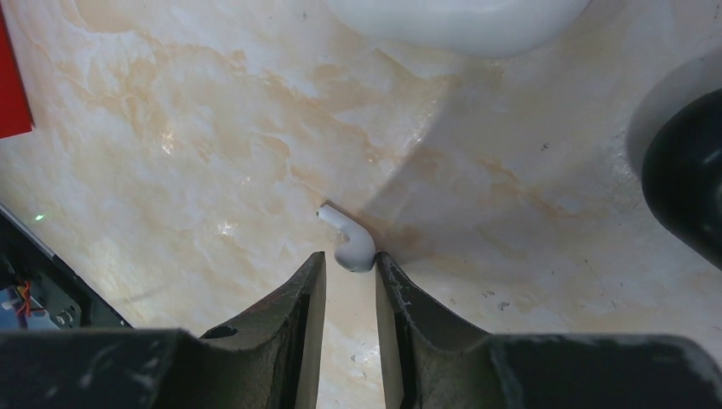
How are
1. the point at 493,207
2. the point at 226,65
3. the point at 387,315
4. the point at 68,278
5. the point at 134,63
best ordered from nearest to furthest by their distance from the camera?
the point at 387,315 < the point at 493,207 < the point at 226,65 < the point at 134,63 < the point at 68,278

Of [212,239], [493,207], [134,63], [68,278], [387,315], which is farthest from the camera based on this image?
[68,278]

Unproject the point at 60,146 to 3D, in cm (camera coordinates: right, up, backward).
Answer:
(-18.6, 3.8, -22.5)

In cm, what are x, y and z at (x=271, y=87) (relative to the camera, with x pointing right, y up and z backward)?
(-3.4, 4.5, -13.7)

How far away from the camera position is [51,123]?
0.713ft

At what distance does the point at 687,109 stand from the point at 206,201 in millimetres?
184

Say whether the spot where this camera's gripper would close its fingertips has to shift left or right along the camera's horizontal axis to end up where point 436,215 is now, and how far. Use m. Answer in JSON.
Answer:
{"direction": "right", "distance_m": 0.031}

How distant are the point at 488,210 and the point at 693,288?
0.060 m

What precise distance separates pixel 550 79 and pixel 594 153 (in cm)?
2.4

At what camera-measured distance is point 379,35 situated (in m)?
0.097

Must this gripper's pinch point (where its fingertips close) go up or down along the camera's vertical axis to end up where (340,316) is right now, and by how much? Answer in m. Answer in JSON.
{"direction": "down", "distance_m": 0.032}

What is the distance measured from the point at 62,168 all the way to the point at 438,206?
9.69 inches

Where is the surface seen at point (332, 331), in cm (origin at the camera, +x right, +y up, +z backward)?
(-1.5, -6.3, -18.7)

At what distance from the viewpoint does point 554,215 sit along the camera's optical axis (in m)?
0.113

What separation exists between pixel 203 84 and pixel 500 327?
15.3 cm

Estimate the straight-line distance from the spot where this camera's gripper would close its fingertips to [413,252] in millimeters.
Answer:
25

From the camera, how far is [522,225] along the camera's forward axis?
11.9 cm

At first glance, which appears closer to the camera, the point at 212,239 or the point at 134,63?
the point at 134,63

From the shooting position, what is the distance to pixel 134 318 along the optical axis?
0.293m

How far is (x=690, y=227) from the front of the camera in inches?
3.26

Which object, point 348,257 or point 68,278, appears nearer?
point 348,257

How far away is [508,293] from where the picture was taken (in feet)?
0.433

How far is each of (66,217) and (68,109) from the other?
0.338 feet

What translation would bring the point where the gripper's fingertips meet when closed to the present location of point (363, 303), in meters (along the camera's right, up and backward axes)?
(0.005, -0.023, -0.018)

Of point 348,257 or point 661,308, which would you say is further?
point 348,257

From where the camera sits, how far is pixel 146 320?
0.284 meters

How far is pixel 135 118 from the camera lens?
181 millimetres
